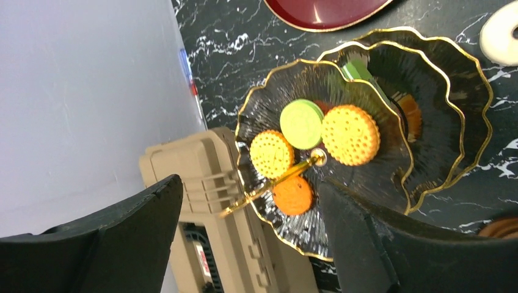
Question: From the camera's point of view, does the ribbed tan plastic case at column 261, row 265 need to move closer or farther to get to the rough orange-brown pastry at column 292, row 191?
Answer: closer

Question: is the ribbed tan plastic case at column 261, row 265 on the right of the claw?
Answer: yes

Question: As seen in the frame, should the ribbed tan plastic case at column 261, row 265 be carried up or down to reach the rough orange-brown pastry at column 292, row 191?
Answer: up

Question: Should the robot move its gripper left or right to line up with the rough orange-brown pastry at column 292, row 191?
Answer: right

